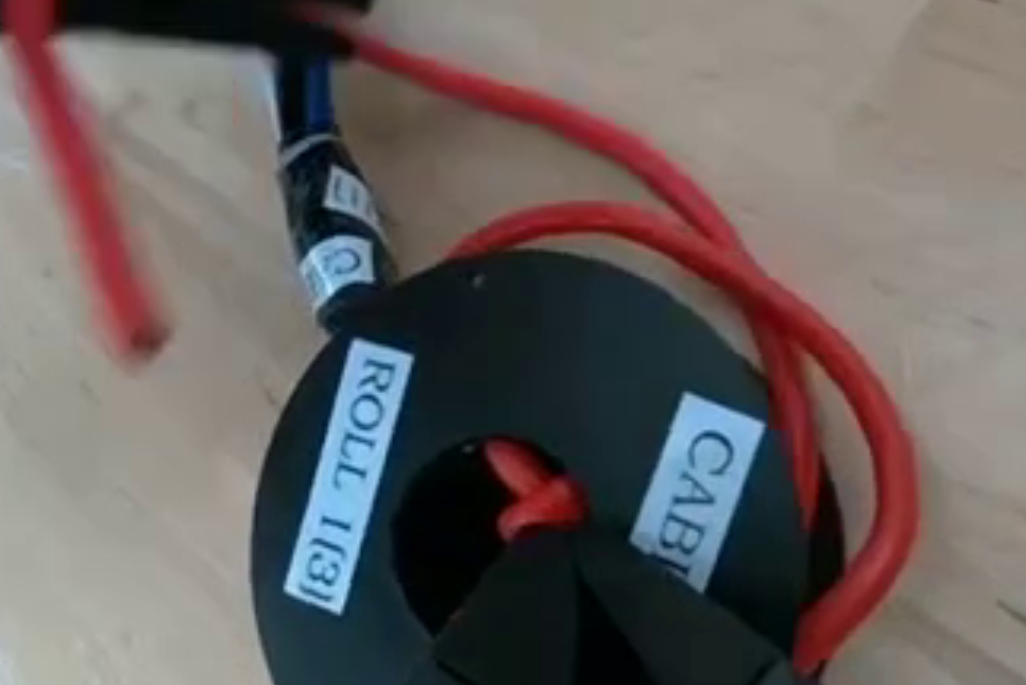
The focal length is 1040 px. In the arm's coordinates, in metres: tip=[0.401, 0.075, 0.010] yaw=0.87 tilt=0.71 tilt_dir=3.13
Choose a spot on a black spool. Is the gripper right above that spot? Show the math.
Black spool: at (533, 504)
Where the gripper would land: (642, 561)
Offset right in the picture ≈ -0.004 m
Offset up in the picture ≈ 0.006 m
Picture right, in the arm's axes = (cos(yaw), sin(yaw)) = (cos(0.87), sin(0.87)) = (0.645, 0.764)
Picture up, in the arm's axes = (-sin(yaw), cos(yaw)) = (-0.764, 0.645)
Move = offset right × picture right + offset up × picture up = -0.004 × (0.645, 0.764) + 0.006 × (-0.764, 0.645) = (-0.007, 0.001) m
New position = tip + move = (0.401, 0.075) + (-0.007, 0.001) = (0.394, 0.076) m
Length of the move = √((-0.007)² + 0.001²) = 0.007 m
Lined up (within 0.02 m)? 0.007 < 0.02, so yes
